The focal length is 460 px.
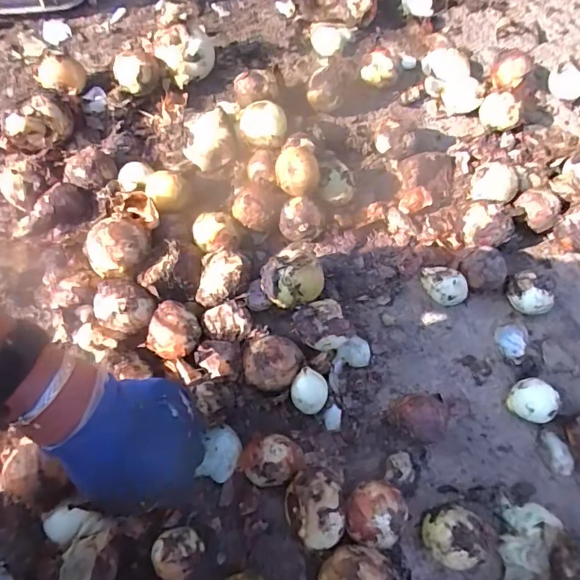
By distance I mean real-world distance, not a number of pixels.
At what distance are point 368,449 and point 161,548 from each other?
22.7 centimetres

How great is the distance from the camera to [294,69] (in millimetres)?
676

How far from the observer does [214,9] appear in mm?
696

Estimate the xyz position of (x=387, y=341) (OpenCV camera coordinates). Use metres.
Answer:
(0.116, 0.062, 0.548)

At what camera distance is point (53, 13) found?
2.127ft

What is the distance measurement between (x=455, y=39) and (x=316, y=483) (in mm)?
678

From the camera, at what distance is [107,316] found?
0.48 metres

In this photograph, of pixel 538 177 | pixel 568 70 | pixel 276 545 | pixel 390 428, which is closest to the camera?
pixel 276 545

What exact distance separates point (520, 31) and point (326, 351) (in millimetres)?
624

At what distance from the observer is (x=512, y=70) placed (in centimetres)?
64.9

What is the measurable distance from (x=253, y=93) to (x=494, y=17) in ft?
1.47

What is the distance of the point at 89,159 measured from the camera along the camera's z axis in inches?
20.94

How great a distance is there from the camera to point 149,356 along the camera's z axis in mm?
521

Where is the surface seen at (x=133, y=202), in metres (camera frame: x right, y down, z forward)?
(-0.182, -0.102, 0.537)

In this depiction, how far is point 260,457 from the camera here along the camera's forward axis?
0.46 m

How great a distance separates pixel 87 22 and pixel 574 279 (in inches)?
29.53

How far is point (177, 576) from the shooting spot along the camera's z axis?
416 millimetres

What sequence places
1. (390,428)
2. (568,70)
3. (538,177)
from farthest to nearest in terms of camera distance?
(568,70) → (538,177) → (390,428)

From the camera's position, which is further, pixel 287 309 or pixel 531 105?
pixel 531 105

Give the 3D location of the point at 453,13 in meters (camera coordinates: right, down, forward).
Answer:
(0.263, -0.445, 0.745)

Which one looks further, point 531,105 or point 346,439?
point 531,105

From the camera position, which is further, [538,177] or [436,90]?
[436,90]

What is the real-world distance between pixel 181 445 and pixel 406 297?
32.3cm
